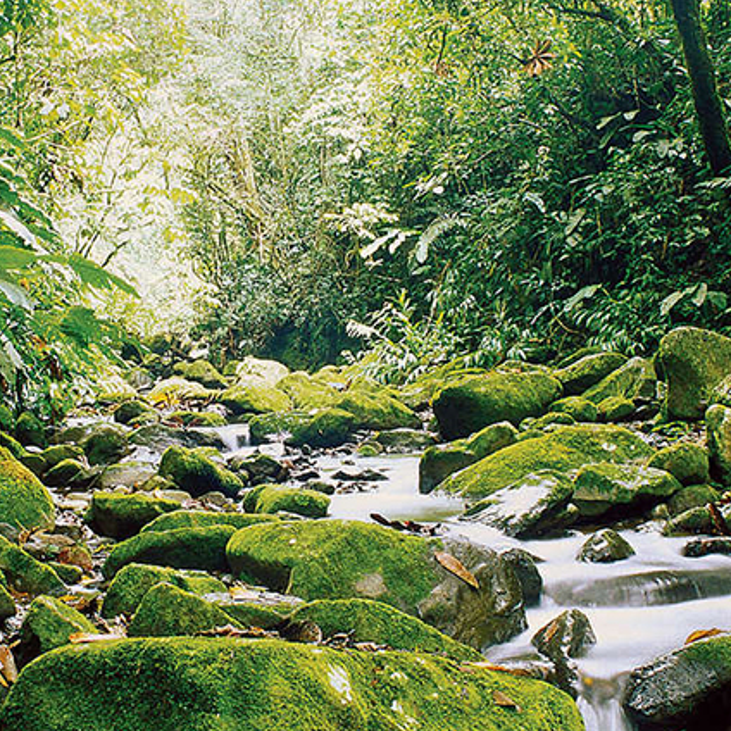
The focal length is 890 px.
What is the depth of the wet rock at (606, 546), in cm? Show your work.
Opposite edges: (578, 552), (635, 552)
Physical size ≈ 28.3 cm
Size in the image = 635 − 578 = 57 px
Distance = focal length × physical size ÷ size in the image = 890 × 28.3 ÷ 57 = 441.9 cm
